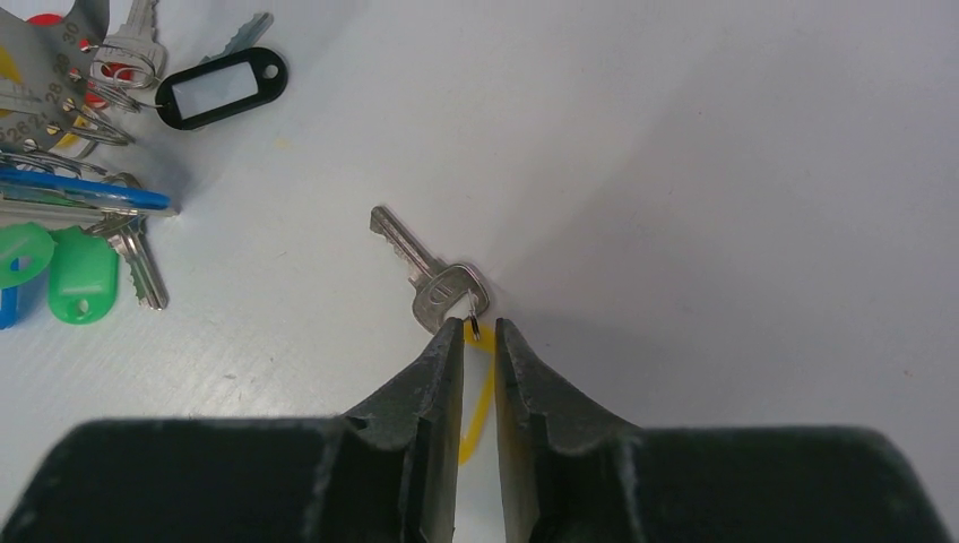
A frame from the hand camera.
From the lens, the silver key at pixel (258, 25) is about 18 cm away.
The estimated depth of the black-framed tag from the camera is 18 cm.
